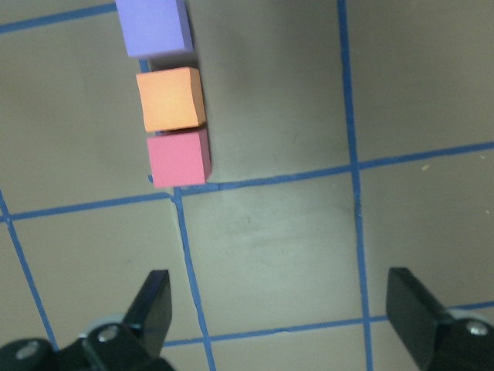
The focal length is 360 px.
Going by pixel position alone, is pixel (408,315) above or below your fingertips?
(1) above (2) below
2
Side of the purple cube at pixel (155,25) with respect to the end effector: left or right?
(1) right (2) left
2
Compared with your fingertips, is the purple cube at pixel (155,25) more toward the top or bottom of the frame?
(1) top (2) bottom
1
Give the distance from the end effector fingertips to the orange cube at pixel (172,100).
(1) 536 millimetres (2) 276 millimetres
2
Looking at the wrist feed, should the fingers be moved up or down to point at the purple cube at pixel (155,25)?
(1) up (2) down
1
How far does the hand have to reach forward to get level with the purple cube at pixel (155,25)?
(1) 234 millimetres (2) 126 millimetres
1
